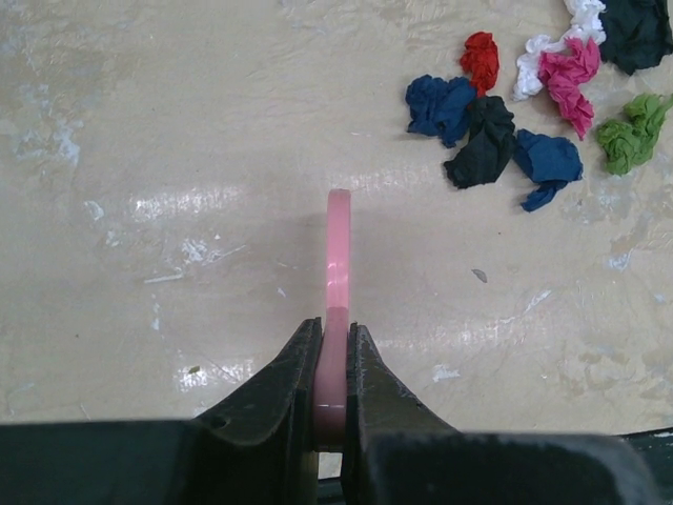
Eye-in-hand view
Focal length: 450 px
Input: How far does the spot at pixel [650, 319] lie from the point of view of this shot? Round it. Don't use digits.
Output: Thirty-four centimetres
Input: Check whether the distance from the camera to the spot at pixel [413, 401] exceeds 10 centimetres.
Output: No
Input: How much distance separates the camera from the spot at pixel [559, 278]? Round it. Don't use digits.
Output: Thirty-four centimetres
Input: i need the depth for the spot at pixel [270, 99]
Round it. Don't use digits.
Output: Thirty-two centimetres
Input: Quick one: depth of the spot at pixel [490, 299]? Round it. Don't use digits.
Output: Thirty-three centimetres
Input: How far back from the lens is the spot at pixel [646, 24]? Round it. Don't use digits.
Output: Thirty-one centimetres
